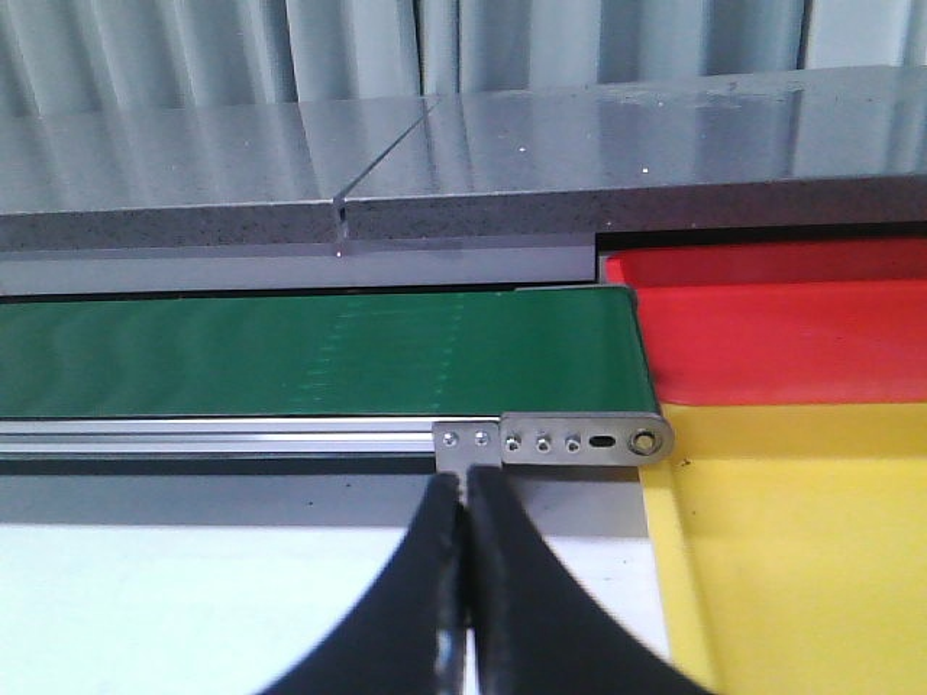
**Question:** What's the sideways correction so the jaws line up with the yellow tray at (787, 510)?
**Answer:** 16.2 centimeters to the right, approximately.

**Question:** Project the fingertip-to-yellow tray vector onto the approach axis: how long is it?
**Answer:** 21.4 centimeters forward.

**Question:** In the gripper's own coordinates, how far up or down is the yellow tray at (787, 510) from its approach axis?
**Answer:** It's 14.3 centimeters down in the gripper's frame.

